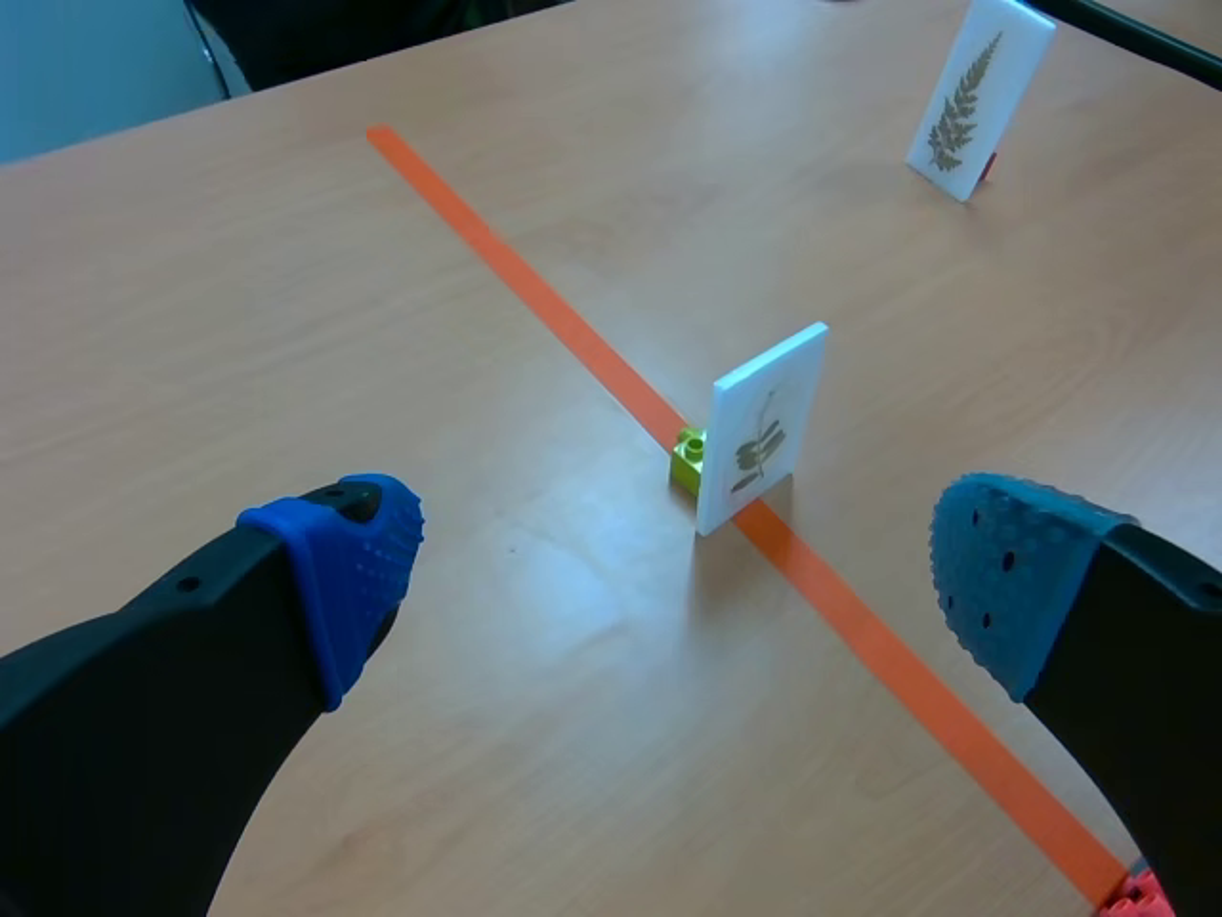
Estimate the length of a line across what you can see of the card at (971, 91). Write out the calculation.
Physical size ~ 5.2 cm
Endpoints: (940, 76), (1013, 113)
Size in pixels = sqrt((1013 - 940)**2 + (113 - 76)**2) = 82 px
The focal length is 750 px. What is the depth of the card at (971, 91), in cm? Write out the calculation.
Depth = focal length * physical size / size in pixels = 750 * 5.2 / 82 = 47.6 cm
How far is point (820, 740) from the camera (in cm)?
29.0
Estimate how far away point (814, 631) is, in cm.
31.6
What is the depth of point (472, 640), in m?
0.310
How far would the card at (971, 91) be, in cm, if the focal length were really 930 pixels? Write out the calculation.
Depth = focal length * physical size / size in pixels = 930 * 5.2 / 82 = 59.0 cm
